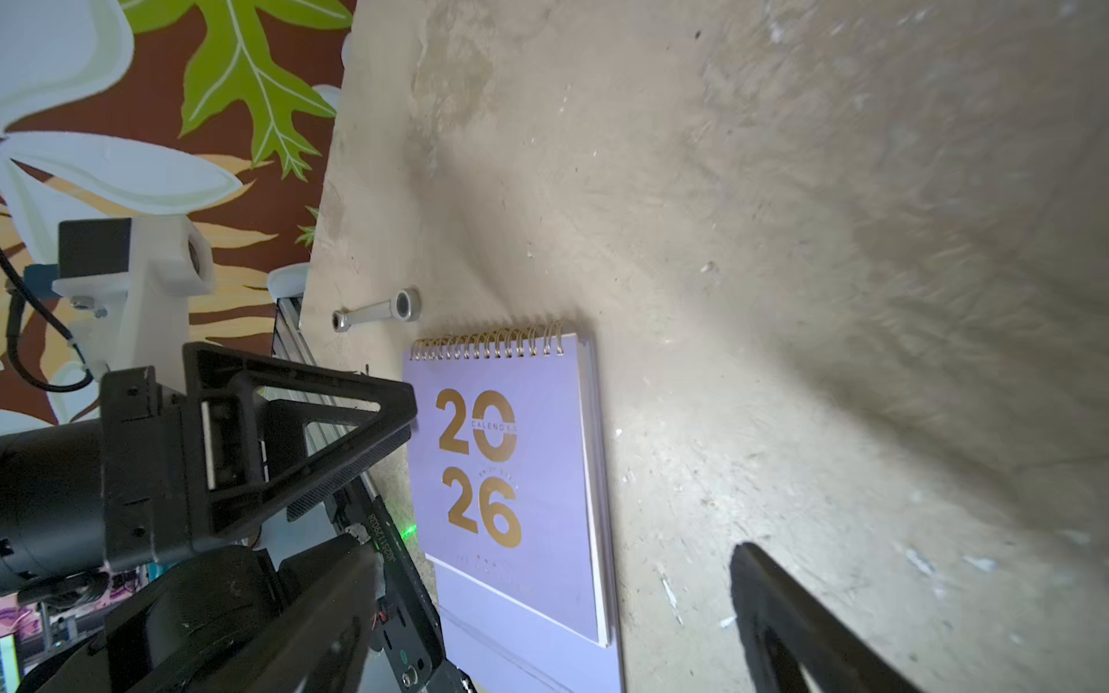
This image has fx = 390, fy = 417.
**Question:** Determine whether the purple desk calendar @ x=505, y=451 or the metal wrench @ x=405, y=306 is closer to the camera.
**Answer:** The purple desk calendar.

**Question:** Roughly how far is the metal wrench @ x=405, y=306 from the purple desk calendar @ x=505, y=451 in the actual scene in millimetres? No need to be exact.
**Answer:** 136mm.

